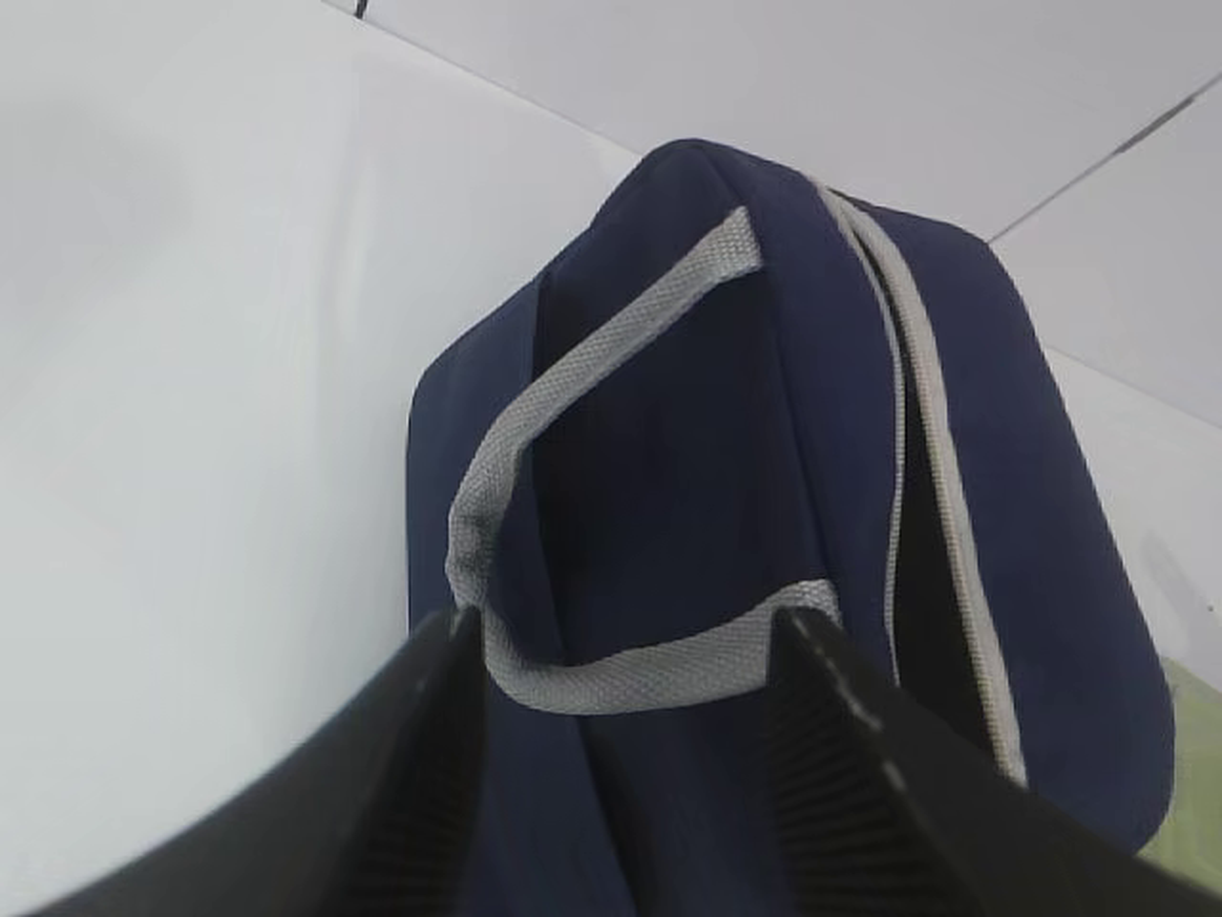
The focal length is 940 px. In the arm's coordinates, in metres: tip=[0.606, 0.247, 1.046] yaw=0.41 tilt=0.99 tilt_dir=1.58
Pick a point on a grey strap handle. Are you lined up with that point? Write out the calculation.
Grey strap handle: at (718, 663)
Going straight down, the gripper lands at: (224, 853)
Error right in the picture ~ 0.067 m
Error up in the picture ~ 0.031 m
Picture right, in the arm's axes = (cos(yaw), sin(yaw)) = (cos(0.41), sin(0.41)) = (0.917, 0.399)
Picture up, in the arm's axes = (-sin(yaw), cos(yaw)) = (-0.399, 0.917)
Move = error right * picture right + error up * picture up = 0.067 * (0.917, 0.399) + 0.031 * (-0.399, 0.917) = (0.049, 0.055) m
New position = tip + move = (0.606, 0.247) + (0.049, 0.055) = (0.655, 0.302) m
Distance to move = sqrt(0.049**2 + 0.055**2) = 0.074 m
Lined up (within 0.02 m)? 0.074 >= 0.02, so no
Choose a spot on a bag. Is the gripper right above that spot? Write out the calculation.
Bag: at (770, 396)
Going straight down, the gripper lands at: (224, 853)
Error right in the picture ~ 0.067 m
Error up in the picture ~ 0.090 m
Picture right, in the arm's axes = (cos(yaw), sin(yaw)) = (cos(0.41), sin(0.41)) = (0.917, 0.399)
Picture up, in the arm's axes = (-sin(yaw), cos(yaw)) = (-0.399, 0.917)
Move = error right * picture right + error up * picture up = 0.067 * (0.917, 0.399) + 0.090 * (-0.399, 0.917) = (0.026, 0.109) m
New position = tip + move = (0.606, 0.247) + (0.026, 0.109) = (0.632, 0.356) m
Distance to move = sqrt(0.026**2 + 0.109**2) = 0.112 m
Lined up (within 0.02 m)? 0.112 >= 0.02, so no
